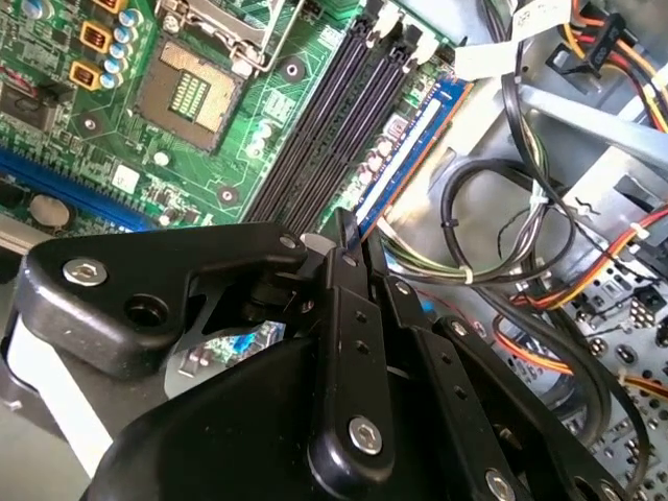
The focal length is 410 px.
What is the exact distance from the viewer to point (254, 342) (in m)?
0.281

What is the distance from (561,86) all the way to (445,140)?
0.203ft

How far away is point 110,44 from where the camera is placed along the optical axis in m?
0.183

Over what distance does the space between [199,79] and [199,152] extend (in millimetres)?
36

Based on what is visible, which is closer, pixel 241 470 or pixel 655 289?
pixel 241 470

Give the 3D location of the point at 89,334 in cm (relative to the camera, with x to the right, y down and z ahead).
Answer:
(-3.8, 1.3, 6.3)

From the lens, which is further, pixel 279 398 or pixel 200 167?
pixel 200 167

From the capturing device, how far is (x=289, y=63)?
0.195 m

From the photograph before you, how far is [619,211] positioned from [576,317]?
0.105 meters

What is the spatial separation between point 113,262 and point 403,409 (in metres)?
0.061

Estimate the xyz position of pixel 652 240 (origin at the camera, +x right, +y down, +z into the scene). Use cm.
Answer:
(15.5, -0.4, 19.7)

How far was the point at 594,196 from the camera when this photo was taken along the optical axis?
186 mm

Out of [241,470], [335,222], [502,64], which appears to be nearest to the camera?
[241,470]

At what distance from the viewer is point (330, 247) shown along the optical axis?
0.428 ft

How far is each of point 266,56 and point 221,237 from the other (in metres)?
0.128

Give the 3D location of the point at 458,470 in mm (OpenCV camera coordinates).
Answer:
(20, 35, 65)

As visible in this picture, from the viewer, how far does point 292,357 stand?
8.1cm

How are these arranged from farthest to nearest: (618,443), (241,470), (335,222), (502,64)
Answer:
(618,443) → (502,64) → (335,222) → (241,470)

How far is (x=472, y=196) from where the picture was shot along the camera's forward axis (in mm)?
244

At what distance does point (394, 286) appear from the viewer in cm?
12.3

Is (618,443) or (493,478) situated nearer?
(493,478)

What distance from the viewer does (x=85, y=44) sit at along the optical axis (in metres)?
0.189

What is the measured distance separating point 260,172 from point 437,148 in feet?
0.320
